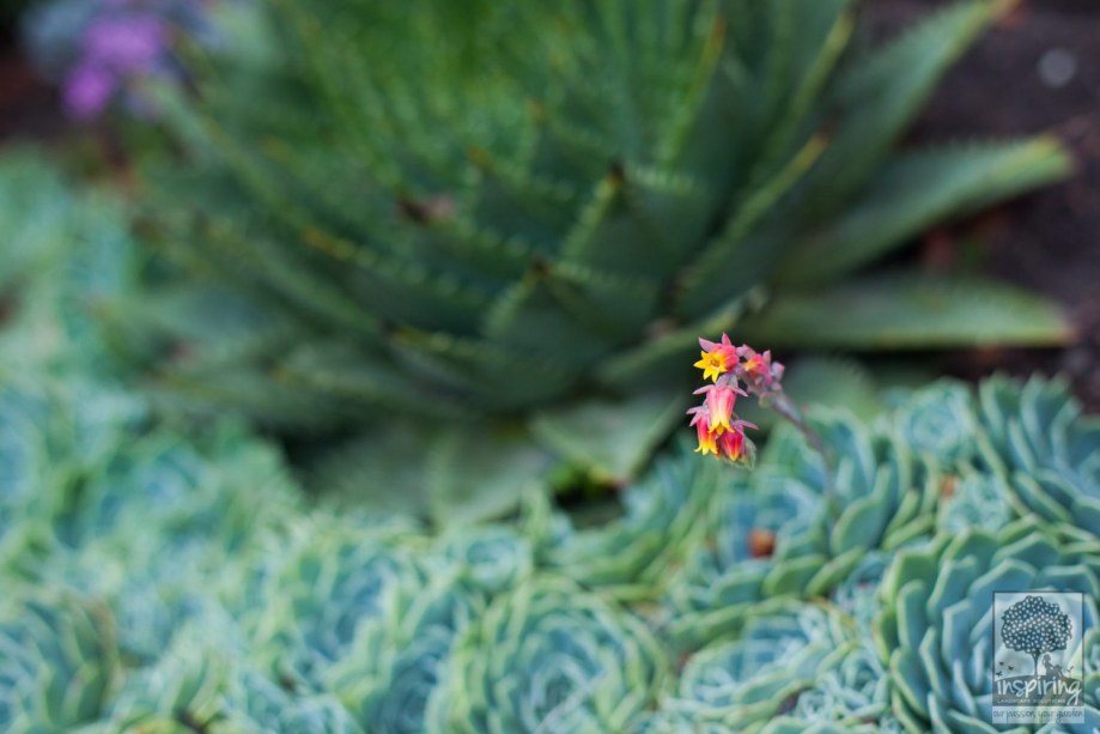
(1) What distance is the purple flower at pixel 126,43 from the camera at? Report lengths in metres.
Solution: Roughly 1.267 metres.
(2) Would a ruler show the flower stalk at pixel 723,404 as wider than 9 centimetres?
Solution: No.
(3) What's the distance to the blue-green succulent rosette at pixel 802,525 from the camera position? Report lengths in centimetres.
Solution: Roughly 72.1 centimetres.
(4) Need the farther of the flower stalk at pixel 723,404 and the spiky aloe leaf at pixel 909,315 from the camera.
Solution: The spiky aloe leaf.
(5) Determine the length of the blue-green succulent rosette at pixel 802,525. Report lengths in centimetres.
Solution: Roughly 12.7 centimetres.
